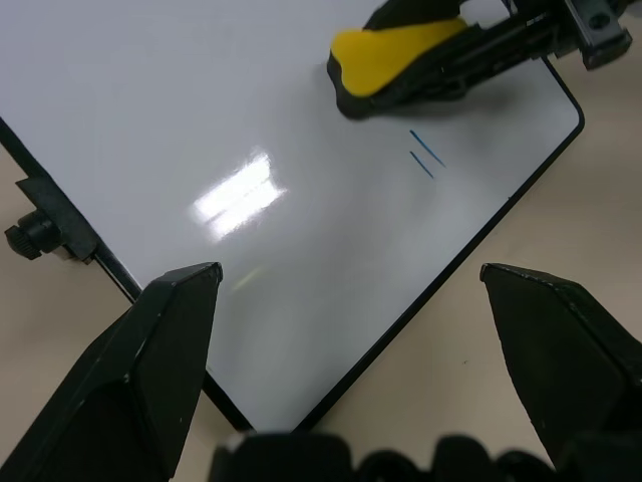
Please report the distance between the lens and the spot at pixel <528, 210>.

Roughly 0.212 metres from the viewpoint.

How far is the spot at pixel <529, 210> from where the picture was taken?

0.212 metres from the camera.

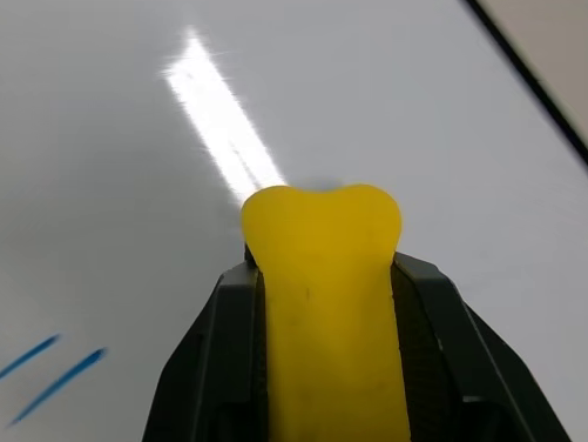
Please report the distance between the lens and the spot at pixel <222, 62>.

Roughly 0.135 metres from the viewpoint.

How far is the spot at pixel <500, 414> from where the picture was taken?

0.061 metres from the camera.

